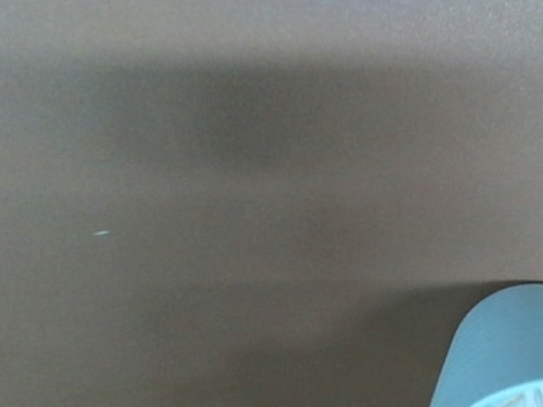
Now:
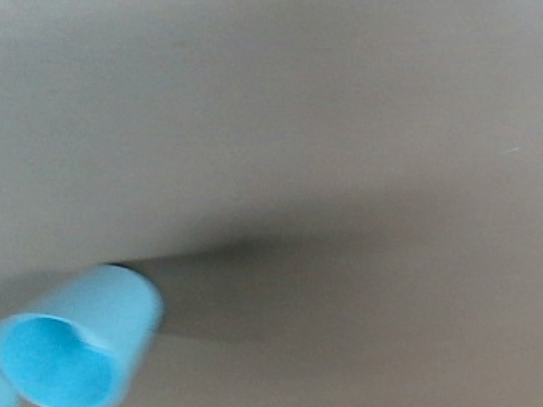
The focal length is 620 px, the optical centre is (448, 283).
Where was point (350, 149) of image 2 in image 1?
out of view
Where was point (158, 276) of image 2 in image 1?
out of view
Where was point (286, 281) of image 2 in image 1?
out of view
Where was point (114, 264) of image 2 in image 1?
out of view
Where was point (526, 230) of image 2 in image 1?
[139, 374]
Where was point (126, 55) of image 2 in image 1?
out of view
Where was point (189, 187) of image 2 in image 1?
out of view
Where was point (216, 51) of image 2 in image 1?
out of view
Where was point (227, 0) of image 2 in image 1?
out of view
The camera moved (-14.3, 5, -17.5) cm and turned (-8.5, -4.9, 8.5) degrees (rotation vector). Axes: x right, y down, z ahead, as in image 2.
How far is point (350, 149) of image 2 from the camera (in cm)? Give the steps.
In image 1: out of view, so can't triangulate
Estimated depth ≈ 39.0 cm
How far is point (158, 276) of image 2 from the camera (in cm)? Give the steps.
In image 1: out of view, so can't triangulate
Estimated depth ≈ 44.2 cm
